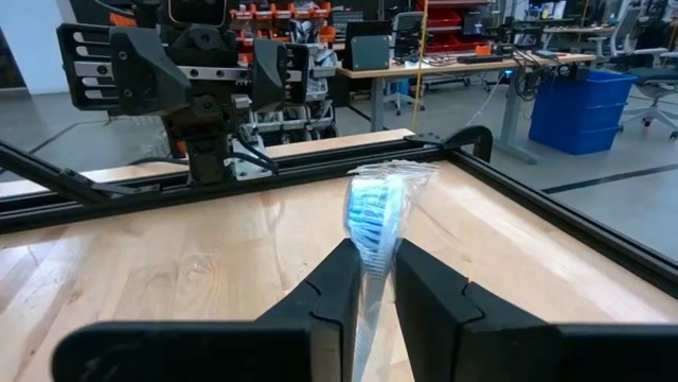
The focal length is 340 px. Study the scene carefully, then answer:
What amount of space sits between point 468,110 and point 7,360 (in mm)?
3904

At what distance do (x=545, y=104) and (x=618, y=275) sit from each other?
9.750 ft

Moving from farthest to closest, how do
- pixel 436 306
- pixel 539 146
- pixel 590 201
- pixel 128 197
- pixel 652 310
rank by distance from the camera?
pixel 539 146 → pixel 590 201 → pixel 128 197 → pixel 652 310 → pixel 436 306

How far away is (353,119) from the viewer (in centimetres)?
346.3

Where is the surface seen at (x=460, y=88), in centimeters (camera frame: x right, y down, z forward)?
(166.8, -143.6, 473.8)

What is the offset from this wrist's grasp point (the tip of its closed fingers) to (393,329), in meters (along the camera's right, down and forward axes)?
(0.030, 0.086, 0.150)

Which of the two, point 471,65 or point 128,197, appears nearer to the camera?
point 128,197

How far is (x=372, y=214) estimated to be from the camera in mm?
93

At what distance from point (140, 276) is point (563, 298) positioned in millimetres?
380

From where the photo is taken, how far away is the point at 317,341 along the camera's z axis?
1.37 inches

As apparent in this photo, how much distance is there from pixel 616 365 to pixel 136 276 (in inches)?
14.67

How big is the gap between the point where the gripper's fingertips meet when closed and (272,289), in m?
0.22

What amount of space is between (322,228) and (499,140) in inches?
111.89

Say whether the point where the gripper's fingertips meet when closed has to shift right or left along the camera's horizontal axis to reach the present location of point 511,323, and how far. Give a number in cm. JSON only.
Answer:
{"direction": "right", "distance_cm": 1.8}

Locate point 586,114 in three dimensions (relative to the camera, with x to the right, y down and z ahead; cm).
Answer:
(182.4, -57.6, 250.6)

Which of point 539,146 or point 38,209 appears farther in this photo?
point 539,146

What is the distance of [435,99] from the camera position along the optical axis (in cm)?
421.0

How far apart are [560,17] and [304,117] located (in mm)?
4148

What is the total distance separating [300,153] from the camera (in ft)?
1.92

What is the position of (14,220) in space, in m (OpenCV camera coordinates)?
(-0.385, 0.034, 0.398)

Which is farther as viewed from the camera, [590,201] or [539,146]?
[539,146]

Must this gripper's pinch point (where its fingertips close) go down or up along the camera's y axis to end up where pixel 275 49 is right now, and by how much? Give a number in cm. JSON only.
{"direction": "up", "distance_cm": 13.3}

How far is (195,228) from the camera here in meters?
0.40

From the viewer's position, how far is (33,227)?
40.6cm

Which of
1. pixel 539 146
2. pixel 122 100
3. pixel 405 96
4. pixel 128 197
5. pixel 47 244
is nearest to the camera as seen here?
pixel 122 100

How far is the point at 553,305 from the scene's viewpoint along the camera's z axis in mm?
274

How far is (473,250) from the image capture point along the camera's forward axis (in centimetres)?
34.2
